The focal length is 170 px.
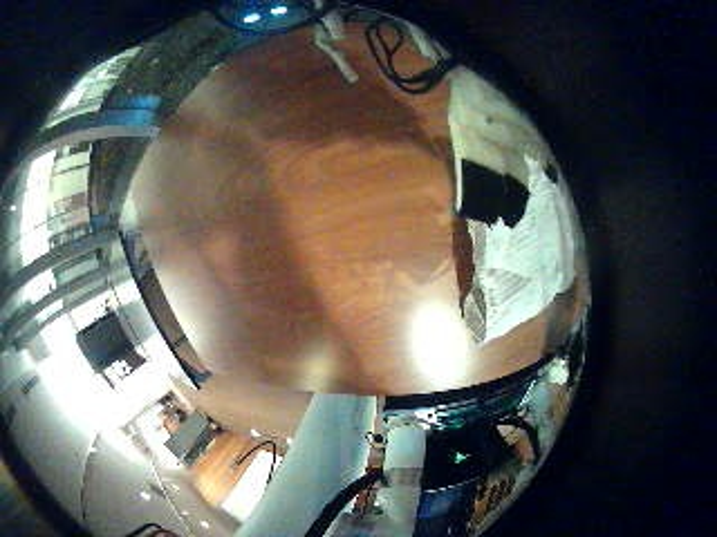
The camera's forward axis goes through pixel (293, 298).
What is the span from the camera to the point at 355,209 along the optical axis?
0.146m

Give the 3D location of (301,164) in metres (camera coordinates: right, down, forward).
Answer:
(0.010, -0.139, 0.146)

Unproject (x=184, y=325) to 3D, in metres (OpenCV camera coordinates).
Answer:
(-0.285, 0.075, 0.399)

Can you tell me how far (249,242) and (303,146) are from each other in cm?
13.2

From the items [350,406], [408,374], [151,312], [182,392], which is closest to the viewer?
[408,374]

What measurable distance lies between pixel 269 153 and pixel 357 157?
0.315 ft

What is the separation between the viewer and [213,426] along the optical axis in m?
4.384

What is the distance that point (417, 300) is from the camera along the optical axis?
0.507ft

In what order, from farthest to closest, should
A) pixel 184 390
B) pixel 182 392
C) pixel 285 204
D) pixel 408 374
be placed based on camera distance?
pixel 182 392, pixel 184 390, pixel 408 374, pixel 285 204

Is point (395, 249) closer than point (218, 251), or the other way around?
point (395, 249)

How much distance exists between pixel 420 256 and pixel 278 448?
4558mm

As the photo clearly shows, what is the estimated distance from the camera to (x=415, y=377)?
0.622ft

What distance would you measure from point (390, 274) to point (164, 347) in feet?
2.889

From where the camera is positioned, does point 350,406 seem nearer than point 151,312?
No

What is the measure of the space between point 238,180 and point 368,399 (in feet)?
4.452

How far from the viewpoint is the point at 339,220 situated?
0.515 ft

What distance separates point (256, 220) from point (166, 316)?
261.1cm

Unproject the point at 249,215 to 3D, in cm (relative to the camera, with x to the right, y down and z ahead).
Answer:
(-5.3, -10.3, 19.5)

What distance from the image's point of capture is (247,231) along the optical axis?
206 millimetres

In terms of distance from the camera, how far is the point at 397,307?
0.167 metres

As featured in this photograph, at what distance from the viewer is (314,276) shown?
0.195m

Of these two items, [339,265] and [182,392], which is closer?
[339,265]

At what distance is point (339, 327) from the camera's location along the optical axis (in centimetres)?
21.0
